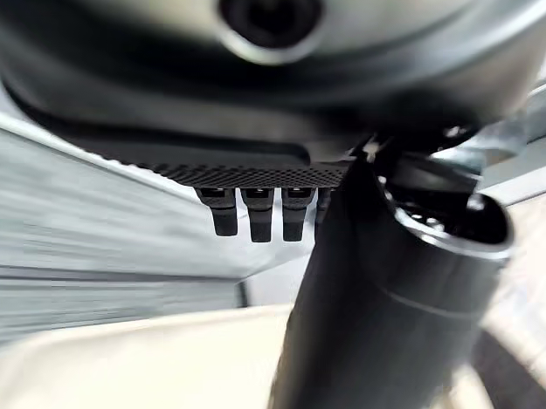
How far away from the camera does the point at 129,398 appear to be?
216 mm

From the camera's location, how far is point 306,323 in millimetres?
88

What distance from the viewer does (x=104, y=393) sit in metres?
0.21

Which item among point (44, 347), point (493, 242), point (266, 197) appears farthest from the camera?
point (44, 347)

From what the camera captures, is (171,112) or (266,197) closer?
(171,112)

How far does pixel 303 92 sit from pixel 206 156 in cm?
3.0

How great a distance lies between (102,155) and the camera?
0.07 meters

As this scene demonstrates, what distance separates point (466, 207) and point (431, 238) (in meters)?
0.02

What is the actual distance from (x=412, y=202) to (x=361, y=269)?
0.081 ft

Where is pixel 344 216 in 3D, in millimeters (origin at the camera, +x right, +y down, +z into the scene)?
(21, 4, 75)

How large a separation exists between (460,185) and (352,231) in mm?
31

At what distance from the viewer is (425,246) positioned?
5.8cm

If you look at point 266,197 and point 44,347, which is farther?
point 44,347

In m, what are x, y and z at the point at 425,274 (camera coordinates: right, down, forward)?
(0.036, 0.016, 0.060)

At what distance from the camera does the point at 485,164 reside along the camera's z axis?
2.67 inches

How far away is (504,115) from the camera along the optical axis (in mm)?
59

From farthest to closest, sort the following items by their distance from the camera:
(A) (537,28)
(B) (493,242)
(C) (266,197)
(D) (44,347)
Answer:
(D) (44,347), (C) (266,197), (B) (493,242), (A) (537,28)

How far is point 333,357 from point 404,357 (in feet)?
0.07

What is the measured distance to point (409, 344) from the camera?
0.07m

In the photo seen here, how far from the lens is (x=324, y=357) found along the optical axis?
0.266 feet

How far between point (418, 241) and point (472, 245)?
1.2 centimetres

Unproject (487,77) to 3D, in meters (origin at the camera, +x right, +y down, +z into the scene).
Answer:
(0.042, -0.025, 0.051)

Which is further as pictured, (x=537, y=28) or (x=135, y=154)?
(x=135, y=154)
